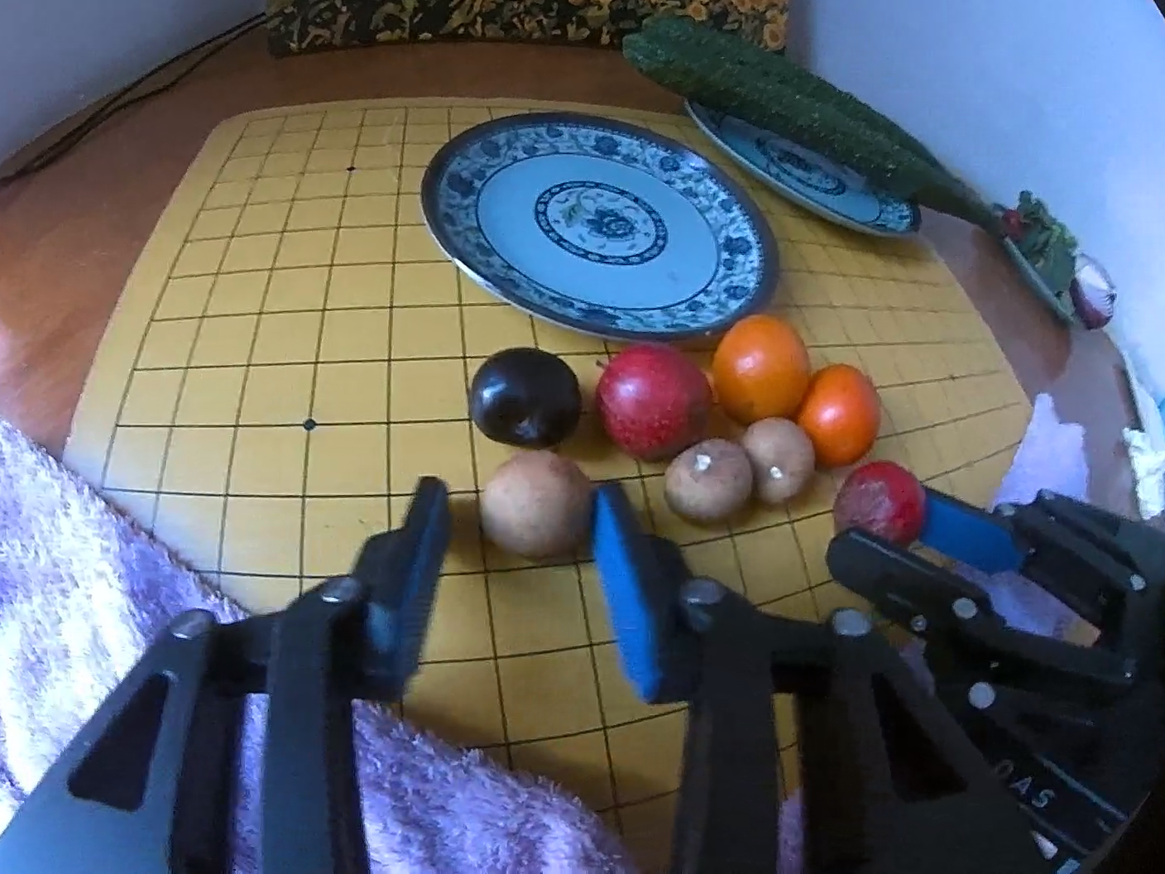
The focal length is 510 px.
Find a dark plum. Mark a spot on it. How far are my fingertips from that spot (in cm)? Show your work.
Where the fingertips would meet: pixel (514, 496), depth ≈ 13.1 cm
Dark plum: pixel (527, 396), depth ≈ 12.6 cm
Forward = object depth - fingertip depth = 12.6 - 13.1 = -0.5 cm
Right of the fingertips ≈ 0.3 cm
Down from the fingertips ≈ -2.7 cm
Straight-line distance = sqrt(forward^2 + right^2 + down^2) = sqrt((-0.5)^2 + 0.3^2 + (-2.7)^2) = 2.8 cm
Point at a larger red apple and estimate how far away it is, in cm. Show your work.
Pixel: (654, 400)
Edge pixels: (621, 350), (684, 448)
Size in the image = sqrt((684 - 621)^2 + (448 - 350)^2) = 117 px
Physical size ≈ 3.1 cm
Distance from the camera = focal length * physical size / size in the image = 510 * 3.1 / 117 = 13.5 cm
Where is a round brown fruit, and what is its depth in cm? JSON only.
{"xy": [535, 502], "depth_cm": 11.0}
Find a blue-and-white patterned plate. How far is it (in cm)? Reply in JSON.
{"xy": [455, 229], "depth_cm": 17.9}
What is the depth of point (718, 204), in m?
0.22
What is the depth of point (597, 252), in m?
0.19
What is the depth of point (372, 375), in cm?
15.0
